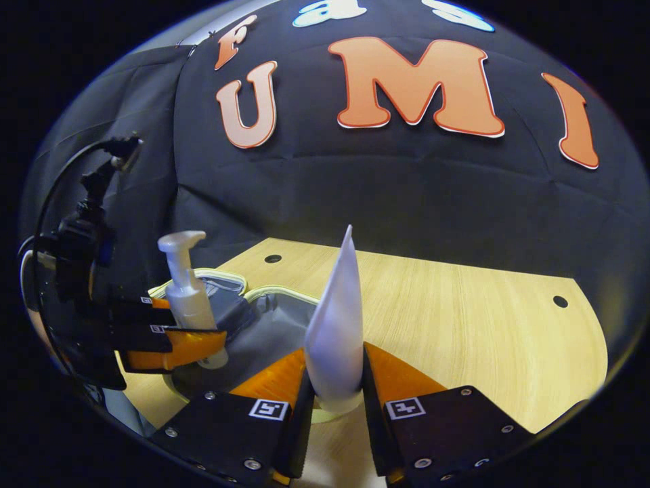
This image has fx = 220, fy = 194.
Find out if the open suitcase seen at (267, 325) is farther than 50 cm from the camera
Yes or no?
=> no
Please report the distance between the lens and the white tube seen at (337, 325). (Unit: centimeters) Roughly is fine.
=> 10 cm
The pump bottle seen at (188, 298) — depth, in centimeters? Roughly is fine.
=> 18 cm
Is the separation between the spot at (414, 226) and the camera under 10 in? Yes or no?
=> no
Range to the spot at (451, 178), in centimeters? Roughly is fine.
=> 38 cm
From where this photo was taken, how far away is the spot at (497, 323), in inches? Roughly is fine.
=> 12 in
